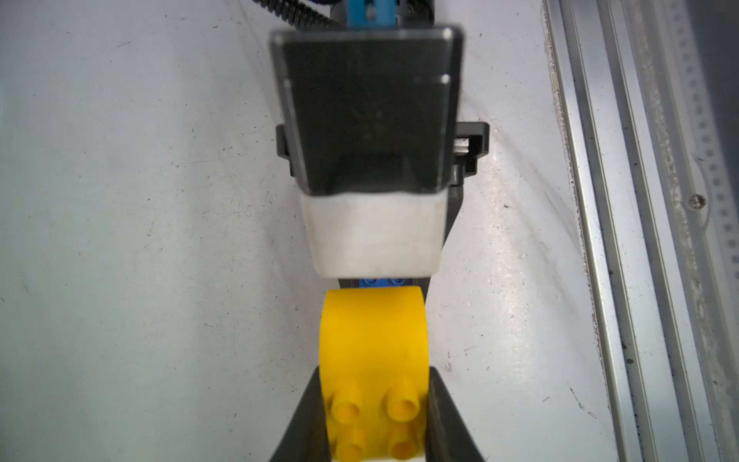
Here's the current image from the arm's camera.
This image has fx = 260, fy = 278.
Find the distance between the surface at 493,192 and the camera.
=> Approximately 19.8 centimetres.
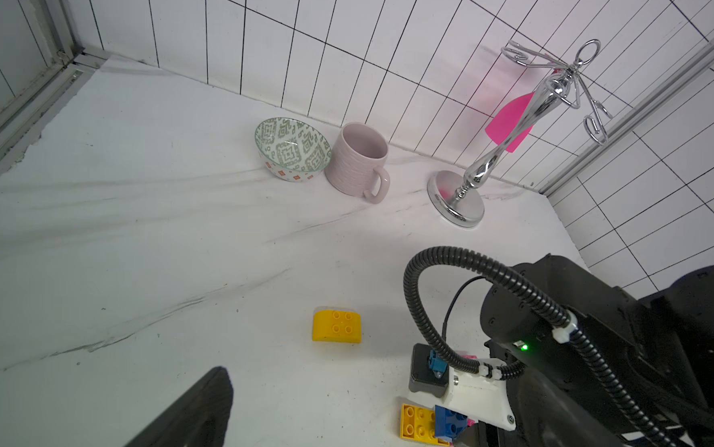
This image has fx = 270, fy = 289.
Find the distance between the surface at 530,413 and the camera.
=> Approximately 8.0 centimetres.
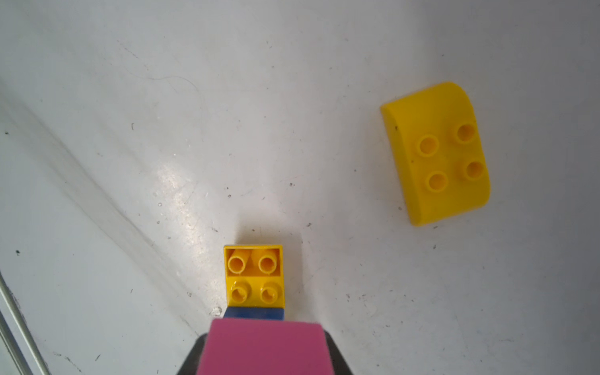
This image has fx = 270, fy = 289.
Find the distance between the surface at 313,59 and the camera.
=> Approximately 14.5 centimetres.
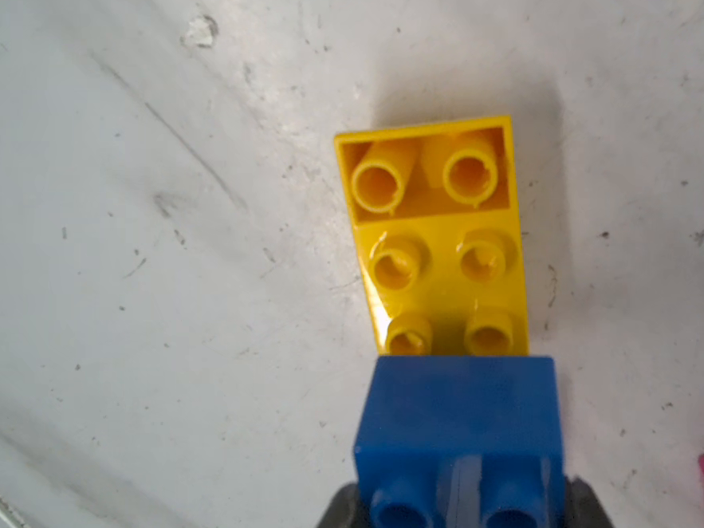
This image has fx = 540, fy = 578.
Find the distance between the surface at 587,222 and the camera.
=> Approximately 10.9 centimetres.
